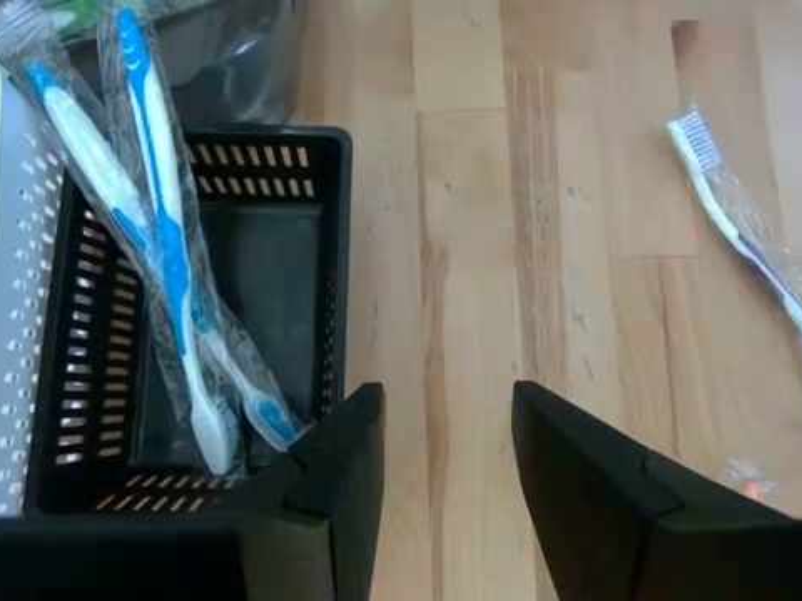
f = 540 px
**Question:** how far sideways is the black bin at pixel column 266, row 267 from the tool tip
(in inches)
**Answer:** left: 2.8

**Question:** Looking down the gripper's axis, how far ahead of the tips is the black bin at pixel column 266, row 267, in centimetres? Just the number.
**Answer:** 15.2

